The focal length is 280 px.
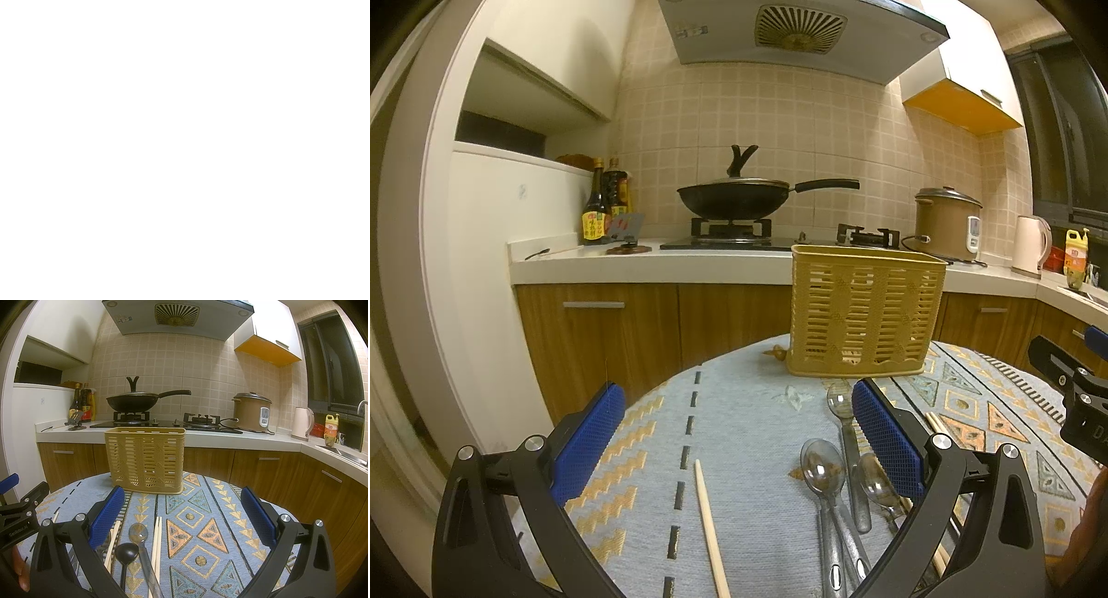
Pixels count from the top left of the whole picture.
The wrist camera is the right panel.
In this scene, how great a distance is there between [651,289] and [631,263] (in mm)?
60

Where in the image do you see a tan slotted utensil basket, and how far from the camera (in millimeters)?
[864, 313], 286 millimeters

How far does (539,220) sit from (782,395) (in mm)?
693

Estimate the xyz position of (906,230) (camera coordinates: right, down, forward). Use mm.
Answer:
(716, -320, 1042)

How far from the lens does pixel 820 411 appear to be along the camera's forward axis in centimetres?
25.8

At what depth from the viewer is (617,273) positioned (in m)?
0.48

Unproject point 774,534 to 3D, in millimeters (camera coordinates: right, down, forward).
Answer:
(22, 146, 135)

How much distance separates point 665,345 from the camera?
0.54m

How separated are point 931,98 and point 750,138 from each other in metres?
0.82

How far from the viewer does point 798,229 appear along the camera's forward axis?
1040 millimetres

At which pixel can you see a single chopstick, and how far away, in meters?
(710, 525), 0.143 meters

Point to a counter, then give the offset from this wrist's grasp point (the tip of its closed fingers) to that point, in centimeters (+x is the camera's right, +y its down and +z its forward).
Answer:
(655,264), offset (-14.5, -10.5, 34.8)

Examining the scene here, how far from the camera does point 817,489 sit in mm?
165

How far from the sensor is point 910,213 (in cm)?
102.1

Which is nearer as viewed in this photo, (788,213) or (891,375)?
(891,375)

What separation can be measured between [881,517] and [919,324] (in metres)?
0.22

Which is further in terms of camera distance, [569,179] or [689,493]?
[569,179]

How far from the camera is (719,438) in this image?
226 mm

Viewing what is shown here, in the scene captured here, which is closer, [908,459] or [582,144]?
[908,459]

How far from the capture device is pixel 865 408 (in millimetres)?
96

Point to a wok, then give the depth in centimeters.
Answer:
(734, 197), 64.5 centimeters
